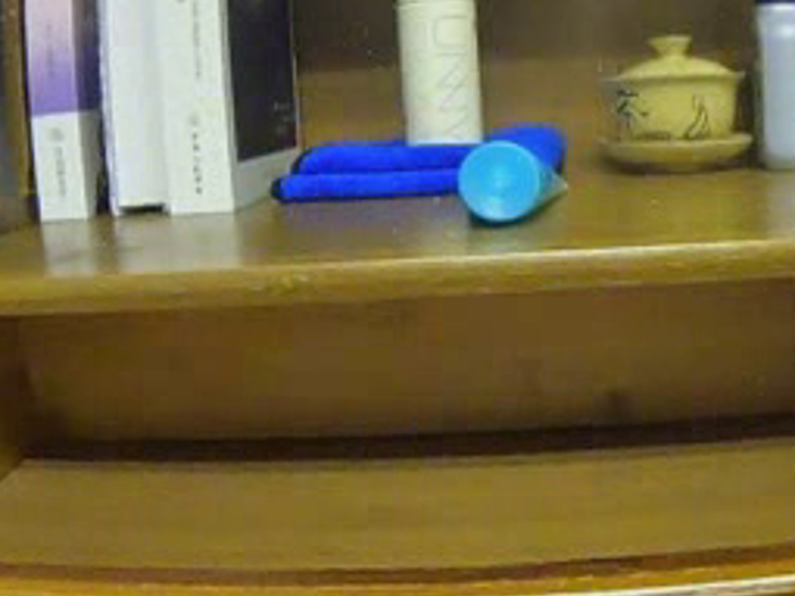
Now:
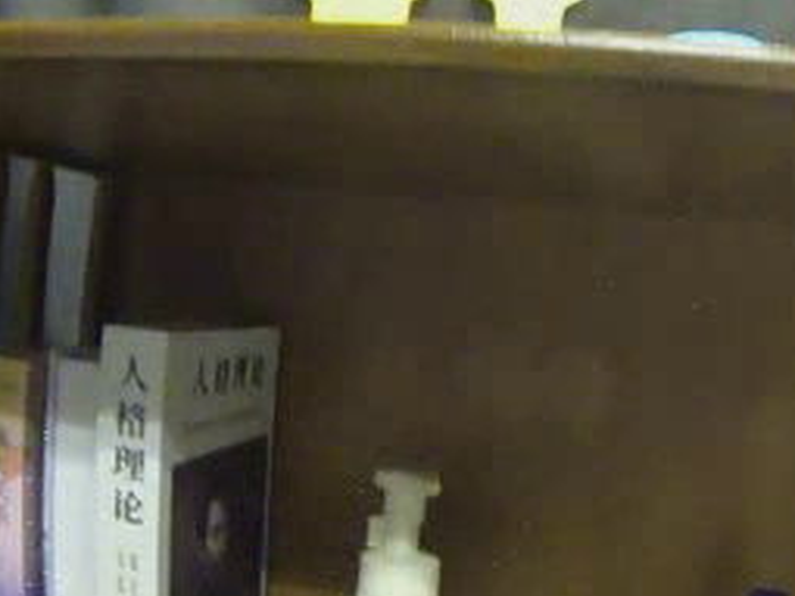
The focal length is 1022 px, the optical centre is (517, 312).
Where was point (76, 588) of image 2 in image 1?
[131, 27]
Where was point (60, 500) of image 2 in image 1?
out of view
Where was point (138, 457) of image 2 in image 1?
out of view
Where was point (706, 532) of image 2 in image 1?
out of view
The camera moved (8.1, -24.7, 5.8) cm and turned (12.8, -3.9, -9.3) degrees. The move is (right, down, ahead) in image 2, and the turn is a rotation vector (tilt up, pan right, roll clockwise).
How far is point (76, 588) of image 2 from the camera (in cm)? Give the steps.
In image 1: (131, 27)
Lens distortion: too large to triangulate
Depth ≈ 46.6 cm
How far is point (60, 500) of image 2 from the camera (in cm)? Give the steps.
In image 1: out of view, so can't triangulate
Depth ≈ 46.7 cm
